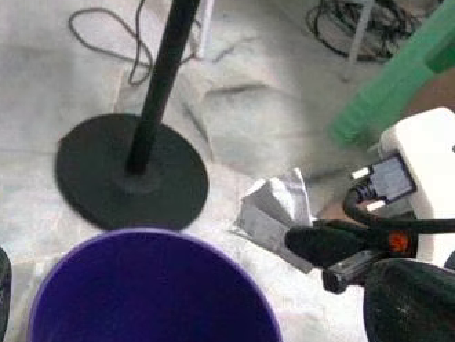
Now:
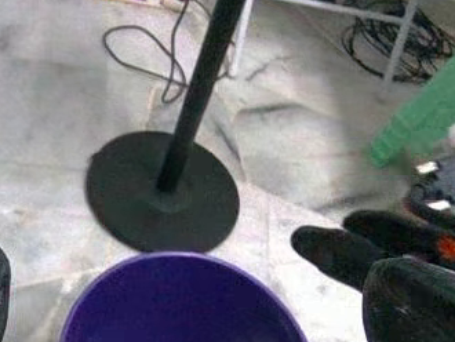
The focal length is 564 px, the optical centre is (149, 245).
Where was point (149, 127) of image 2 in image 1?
[117, 110]
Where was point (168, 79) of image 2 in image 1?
[135, 61]
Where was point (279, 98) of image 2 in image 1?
[245, 79]
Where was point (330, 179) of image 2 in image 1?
[297, 158]
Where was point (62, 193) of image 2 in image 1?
[32, 177]
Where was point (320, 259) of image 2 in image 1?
moved
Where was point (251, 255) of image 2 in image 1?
[221, 233]
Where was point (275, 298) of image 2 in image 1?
[244, 275]
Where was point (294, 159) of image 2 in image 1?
[261, 138]
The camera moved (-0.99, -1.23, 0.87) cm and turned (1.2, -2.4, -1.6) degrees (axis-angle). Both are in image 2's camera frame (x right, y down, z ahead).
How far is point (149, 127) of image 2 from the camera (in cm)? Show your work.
Same point in image 1: (117, 110)
Lens distortion: small
With the camera's turn undone = (117, 110) rotated by (-1.2, 2.4, 1.6) degrees = (144, 122)
Disparity in x = 144 - 149 = -5 px, too small to triangulate
Estimated depth ≈ 114.6 cm
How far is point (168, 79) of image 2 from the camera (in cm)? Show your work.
Same point in image 1: (135, 61)
Lens distortion: small
With the camera's turn undone = (135, 61) rotated by (-1.2, 2.4, 1.6) degrees = (164, 74)
Disparity in y = 74 - 79 = -5 px, too small to triangulate
Estimated depth ≈ 123.9 cm
